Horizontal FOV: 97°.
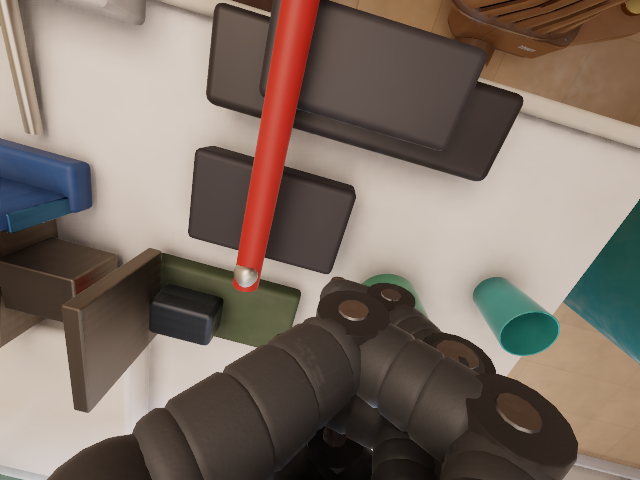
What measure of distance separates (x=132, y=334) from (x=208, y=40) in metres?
0.388

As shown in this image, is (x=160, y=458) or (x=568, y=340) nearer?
(x=160, y=458)

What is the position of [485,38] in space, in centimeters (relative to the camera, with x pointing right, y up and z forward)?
(56.6, 69.0, 96.2)

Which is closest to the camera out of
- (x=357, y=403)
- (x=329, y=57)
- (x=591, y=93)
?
(x=357, y=403)

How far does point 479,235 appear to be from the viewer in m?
0.395

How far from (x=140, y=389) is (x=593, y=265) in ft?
3.828

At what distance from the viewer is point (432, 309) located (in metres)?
0.447

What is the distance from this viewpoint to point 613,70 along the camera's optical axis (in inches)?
42.79

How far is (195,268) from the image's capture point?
1.379 feet

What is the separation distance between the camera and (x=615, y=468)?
1891 mm

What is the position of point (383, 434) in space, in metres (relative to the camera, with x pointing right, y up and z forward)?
(0.015, -0.047, 0.067)

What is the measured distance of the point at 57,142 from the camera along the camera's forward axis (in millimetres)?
384

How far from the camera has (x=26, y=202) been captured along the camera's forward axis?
331mm

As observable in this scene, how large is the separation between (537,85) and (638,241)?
754 mm

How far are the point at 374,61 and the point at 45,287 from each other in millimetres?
481

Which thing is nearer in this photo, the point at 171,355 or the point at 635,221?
the point at 171,355

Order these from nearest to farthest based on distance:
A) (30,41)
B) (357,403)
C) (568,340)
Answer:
(357,403)
(30,41)
(568,340)

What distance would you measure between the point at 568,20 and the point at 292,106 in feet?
3.287

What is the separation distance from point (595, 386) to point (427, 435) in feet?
8.124

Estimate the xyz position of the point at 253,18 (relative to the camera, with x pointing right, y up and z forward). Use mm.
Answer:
(-63, 210, 266)

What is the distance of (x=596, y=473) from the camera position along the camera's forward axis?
1.847 m

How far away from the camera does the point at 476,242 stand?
0.399 meters

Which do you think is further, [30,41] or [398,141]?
[30,41]
